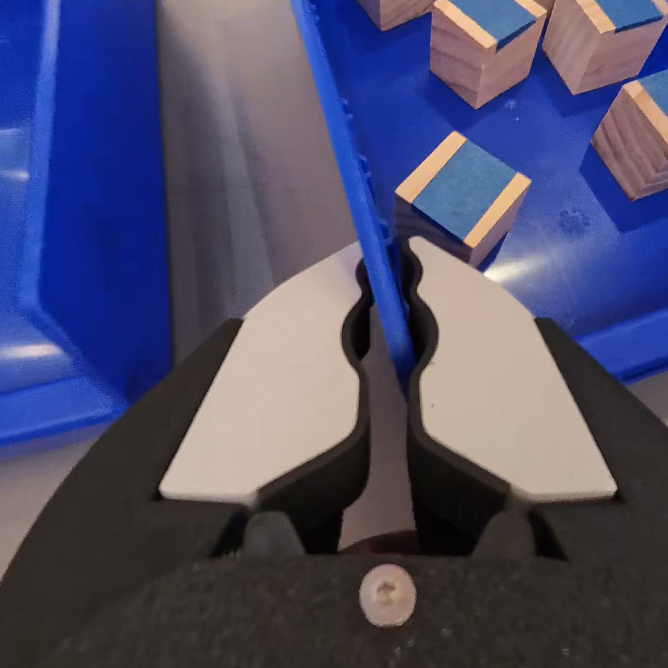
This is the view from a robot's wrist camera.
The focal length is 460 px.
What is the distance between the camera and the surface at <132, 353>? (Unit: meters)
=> Looks like 0.157 m.
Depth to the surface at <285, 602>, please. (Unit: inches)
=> That's 2.1 in.
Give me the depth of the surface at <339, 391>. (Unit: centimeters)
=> About 8.0 cm.
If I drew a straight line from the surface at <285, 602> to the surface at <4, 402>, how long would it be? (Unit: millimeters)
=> 135 mm or so.
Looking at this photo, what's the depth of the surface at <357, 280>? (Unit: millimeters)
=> Approximately 106 mm.
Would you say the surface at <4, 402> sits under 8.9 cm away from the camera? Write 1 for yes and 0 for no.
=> 0
